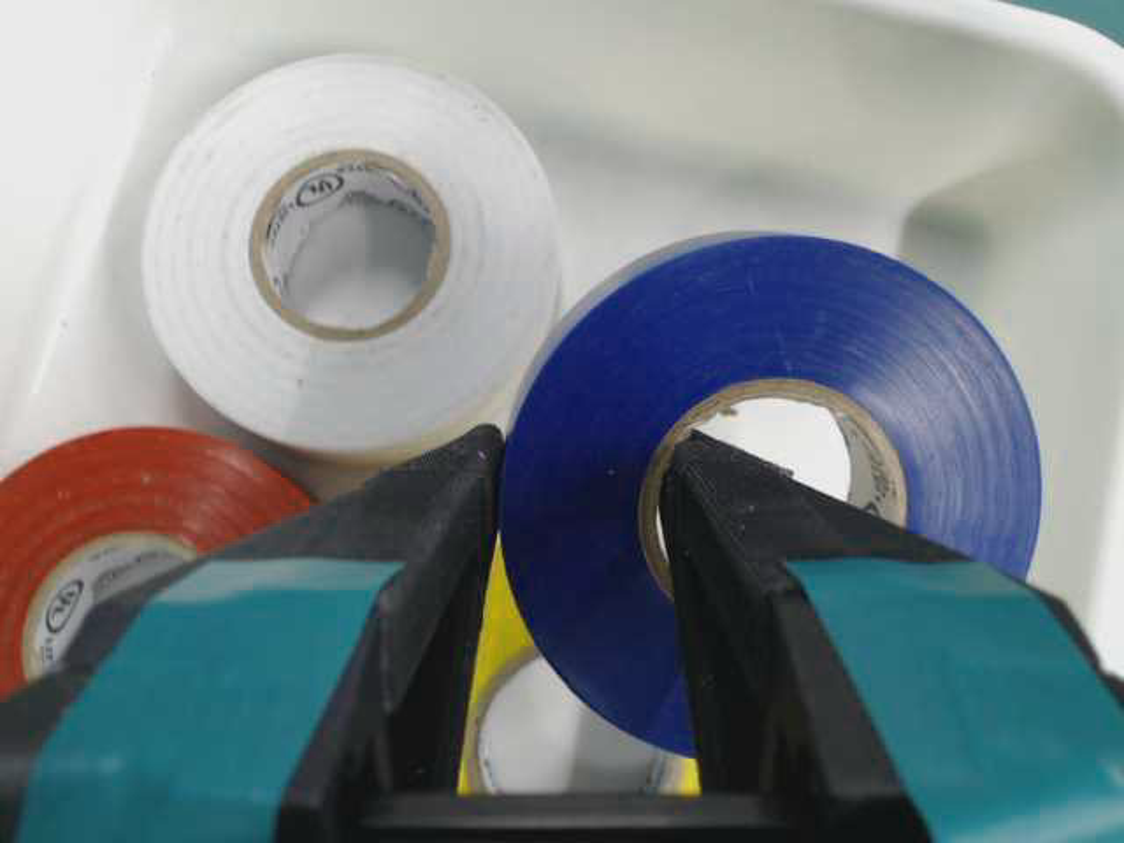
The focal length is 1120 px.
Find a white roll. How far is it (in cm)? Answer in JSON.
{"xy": [211, 299], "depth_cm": 20.1}
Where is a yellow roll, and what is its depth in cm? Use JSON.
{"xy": [504, 661], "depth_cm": 18.9}
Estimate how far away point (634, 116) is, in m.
0.224
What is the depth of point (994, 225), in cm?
22.2
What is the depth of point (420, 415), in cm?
19.6
